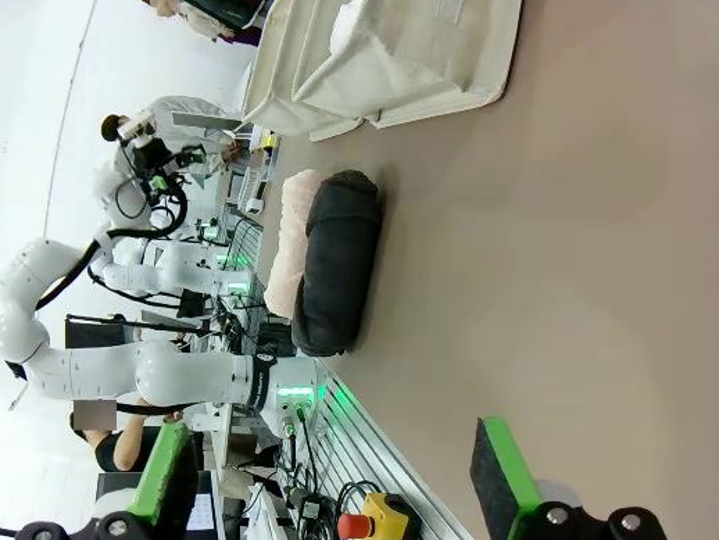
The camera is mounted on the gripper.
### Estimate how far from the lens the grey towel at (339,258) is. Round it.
55 centimetres.

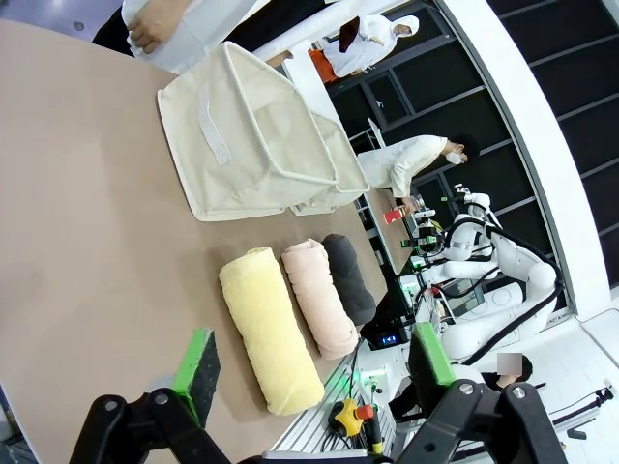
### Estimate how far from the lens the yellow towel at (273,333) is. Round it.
42 centimetres.

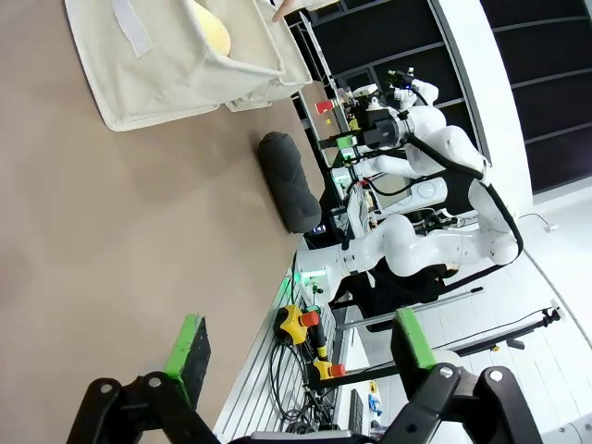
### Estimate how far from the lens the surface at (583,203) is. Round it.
342 centimetres.

